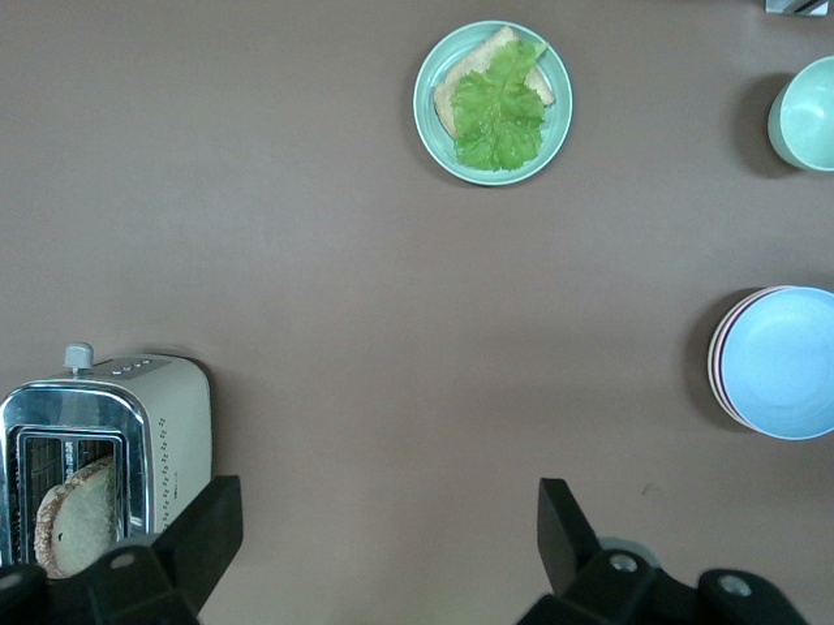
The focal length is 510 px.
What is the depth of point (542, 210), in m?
0.666
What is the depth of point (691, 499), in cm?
71.0
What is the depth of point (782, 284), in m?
0.682
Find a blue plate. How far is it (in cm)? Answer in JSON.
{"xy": [783, 362], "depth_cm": 67.1}
